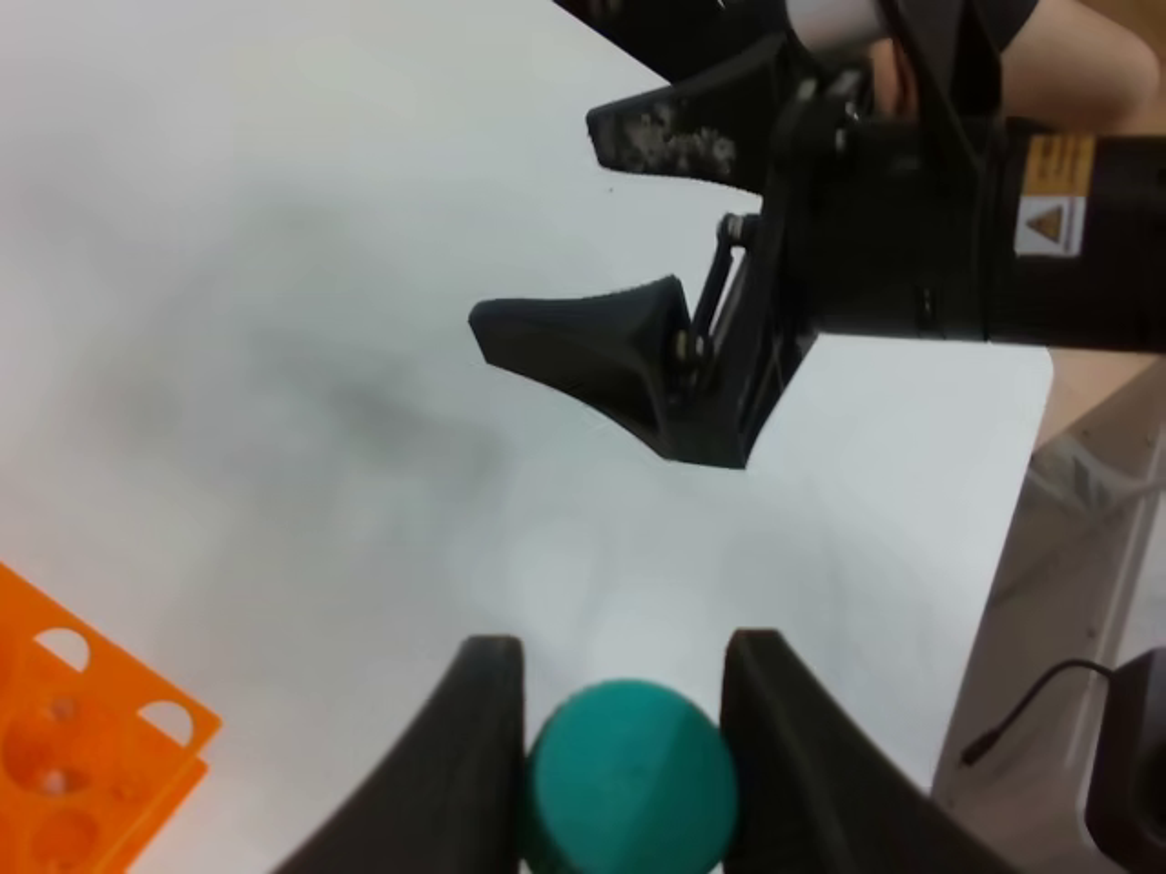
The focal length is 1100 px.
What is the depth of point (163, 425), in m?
0.39
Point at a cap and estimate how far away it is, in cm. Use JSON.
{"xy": [631, 776], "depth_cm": 9.7}
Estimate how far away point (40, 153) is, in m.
0.44
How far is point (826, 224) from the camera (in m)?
0.27
